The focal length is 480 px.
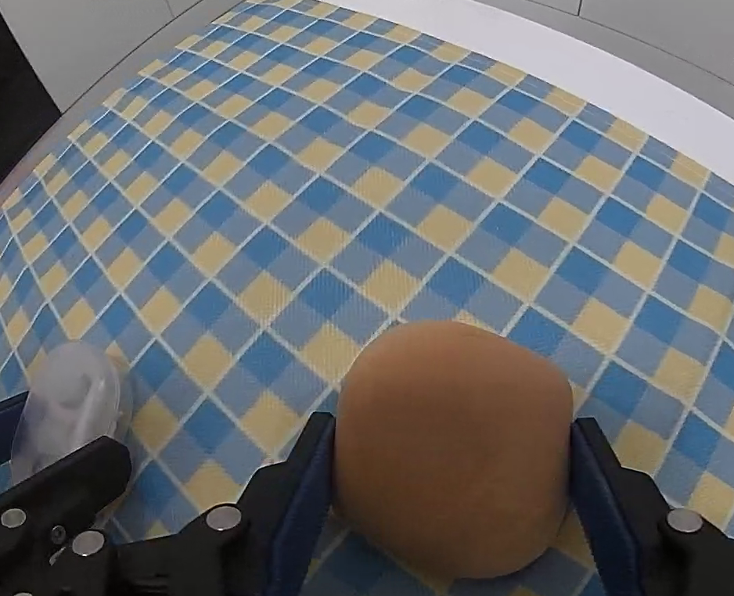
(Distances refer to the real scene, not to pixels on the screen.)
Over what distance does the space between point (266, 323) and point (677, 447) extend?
0.12 meters

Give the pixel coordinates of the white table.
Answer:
(671, 109)

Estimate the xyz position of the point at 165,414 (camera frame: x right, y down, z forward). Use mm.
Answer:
(-58, 32, 126)

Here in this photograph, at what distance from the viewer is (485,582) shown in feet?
0.32

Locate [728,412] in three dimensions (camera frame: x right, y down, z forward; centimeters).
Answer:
(9.5, 3.1, 10.0)

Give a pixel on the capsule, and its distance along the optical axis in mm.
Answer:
[71, 388], 132 mm

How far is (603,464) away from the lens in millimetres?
88

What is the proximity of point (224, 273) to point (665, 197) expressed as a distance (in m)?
0.14

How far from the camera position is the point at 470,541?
9.5 centimetres

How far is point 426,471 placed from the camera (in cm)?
9.9

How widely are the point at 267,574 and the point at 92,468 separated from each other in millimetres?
74

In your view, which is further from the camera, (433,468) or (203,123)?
(203,123)

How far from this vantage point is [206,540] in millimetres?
72

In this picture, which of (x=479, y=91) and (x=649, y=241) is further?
(x=479, y=91)

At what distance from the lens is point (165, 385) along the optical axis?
0.13 metres

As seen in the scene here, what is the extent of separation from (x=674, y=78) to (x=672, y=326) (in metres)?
1.02

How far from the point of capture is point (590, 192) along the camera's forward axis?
0.14 m

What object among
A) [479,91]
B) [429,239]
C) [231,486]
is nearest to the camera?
[231,486]

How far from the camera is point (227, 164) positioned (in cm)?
16.6
